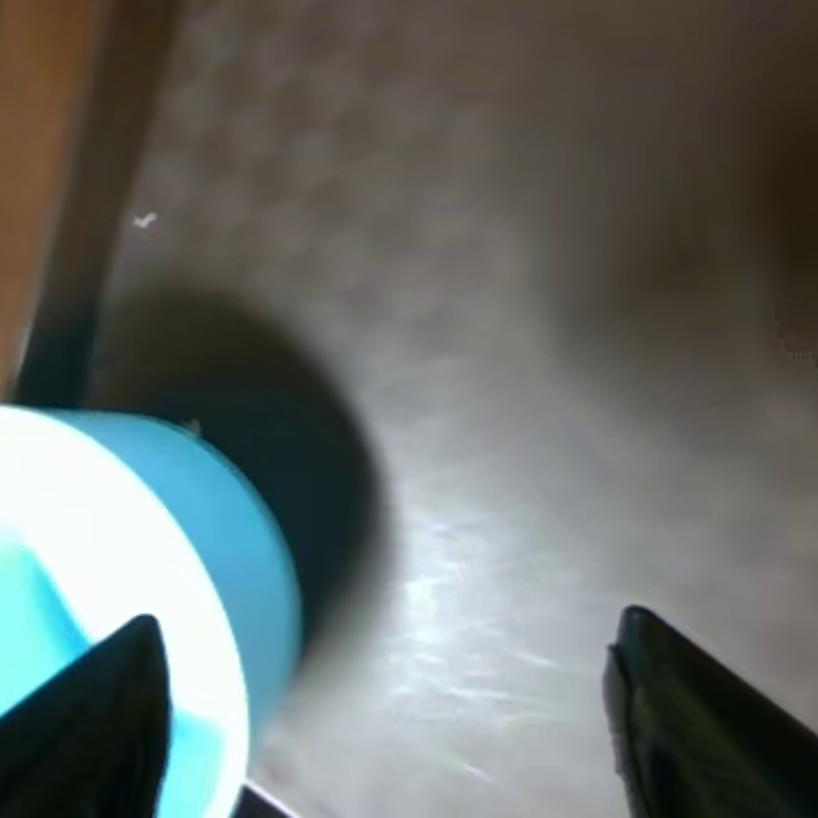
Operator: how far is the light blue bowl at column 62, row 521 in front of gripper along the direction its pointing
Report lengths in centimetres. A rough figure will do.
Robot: 11 centimetres
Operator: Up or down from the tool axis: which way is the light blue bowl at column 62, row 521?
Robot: down
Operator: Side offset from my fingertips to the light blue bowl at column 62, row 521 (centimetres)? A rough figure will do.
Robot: left: 9 centimetres
